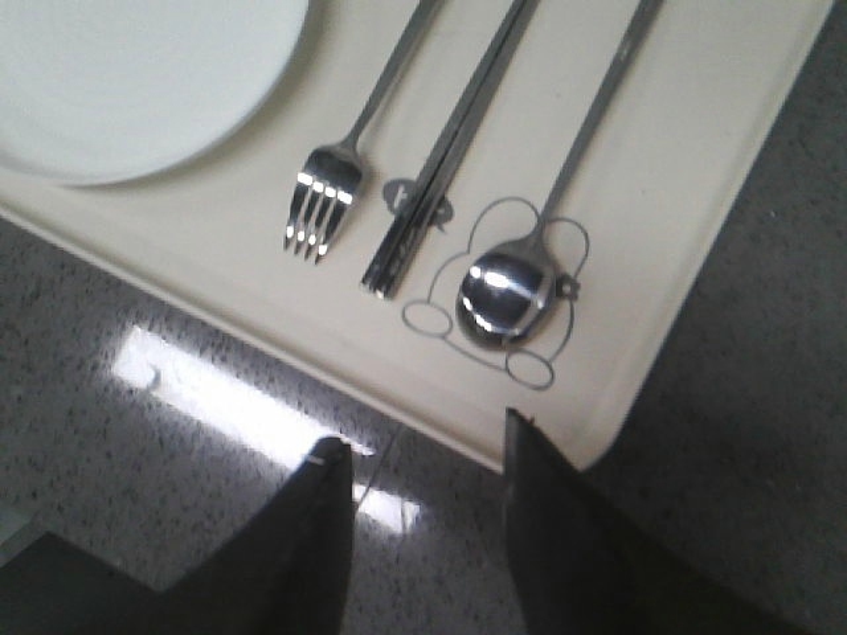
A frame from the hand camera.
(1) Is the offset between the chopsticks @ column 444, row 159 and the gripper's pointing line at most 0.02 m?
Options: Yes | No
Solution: No
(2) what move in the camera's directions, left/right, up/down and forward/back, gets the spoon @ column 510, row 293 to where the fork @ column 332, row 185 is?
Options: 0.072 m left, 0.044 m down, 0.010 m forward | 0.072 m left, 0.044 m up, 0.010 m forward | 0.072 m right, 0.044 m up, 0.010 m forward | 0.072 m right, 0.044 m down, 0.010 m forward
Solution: 0.072 m left, 0.044 m up, 0.010 m forward
